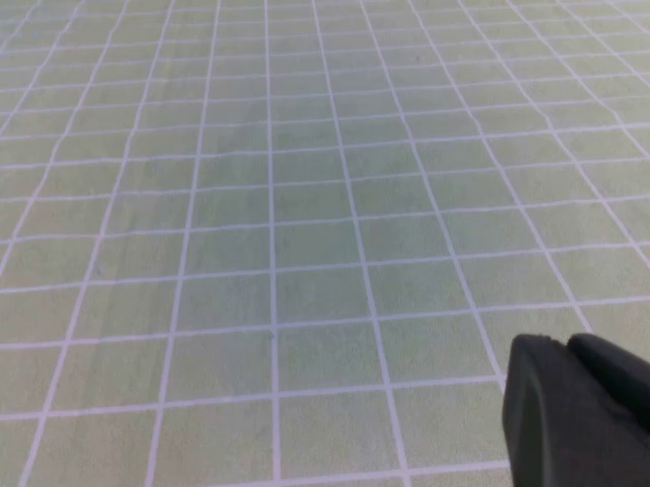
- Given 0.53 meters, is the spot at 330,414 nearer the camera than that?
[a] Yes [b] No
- a
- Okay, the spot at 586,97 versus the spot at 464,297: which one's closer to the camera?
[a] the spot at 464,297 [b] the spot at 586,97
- a
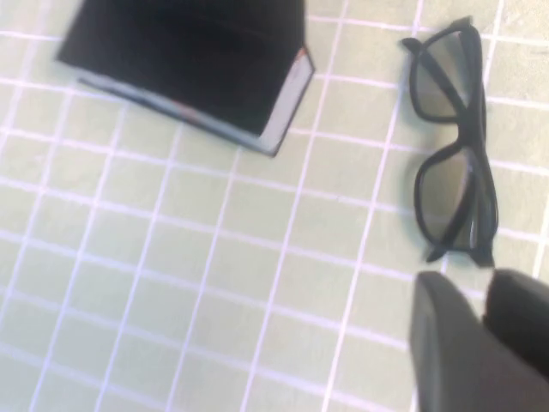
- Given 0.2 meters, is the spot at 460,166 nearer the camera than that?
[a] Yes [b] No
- b
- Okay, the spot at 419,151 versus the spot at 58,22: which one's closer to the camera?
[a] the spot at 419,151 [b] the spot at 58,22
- a
